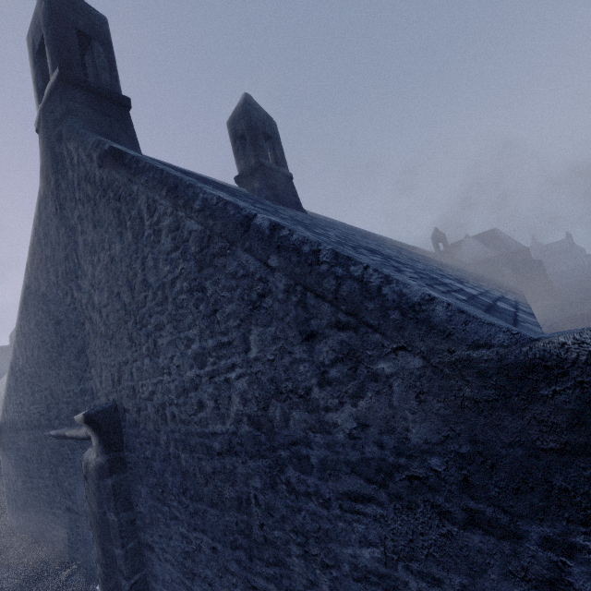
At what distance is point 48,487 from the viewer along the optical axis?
674 centimetres

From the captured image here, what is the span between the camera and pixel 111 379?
15.1 feet

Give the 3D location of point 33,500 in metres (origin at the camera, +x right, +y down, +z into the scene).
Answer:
(-6.48, 5.06, 7.32)

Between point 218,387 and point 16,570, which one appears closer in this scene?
point 218,387

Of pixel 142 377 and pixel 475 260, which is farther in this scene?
pixel 475 260

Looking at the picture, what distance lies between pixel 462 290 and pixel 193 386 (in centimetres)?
473

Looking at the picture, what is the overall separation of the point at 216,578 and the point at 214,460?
127 centimetres

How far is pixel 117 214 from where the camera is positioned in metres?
4.08

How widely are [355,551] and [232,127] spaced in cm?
1244

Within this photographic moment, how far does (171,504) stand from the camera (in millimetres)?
3572

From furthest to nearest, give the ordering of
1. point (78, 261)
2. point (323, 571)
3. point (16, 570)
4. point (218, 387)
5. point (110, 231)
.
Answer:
point (16, 570), point (78, 261), point (110, 231), point (218, 387), point (323, 571)

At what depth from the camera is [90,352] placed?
5191mm

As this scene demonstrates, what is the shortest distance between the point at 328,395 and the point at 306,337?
0.41 metres

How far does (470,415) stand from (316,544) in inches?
61.5

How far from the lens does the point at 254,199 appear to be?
22.9ft

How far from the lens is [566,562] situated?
124cm

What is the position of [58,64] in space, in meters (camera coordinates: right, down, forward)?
(-4.74, -4.63, 5.92)

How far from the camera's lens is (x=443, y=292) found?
13.5ft

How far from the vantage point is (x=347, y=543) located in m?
1.95

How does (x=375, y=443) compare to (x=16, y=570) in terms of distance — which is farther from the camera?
(x=16, y=570)

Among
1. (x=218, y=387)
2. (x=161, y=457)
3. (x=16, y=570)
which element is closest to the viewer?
(x=218, y=387)

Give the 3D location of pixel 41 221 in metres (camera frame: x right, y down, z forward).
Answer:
(-5.65, -1.65, 6.56)

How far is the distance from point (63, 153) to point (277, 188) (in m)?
6.20
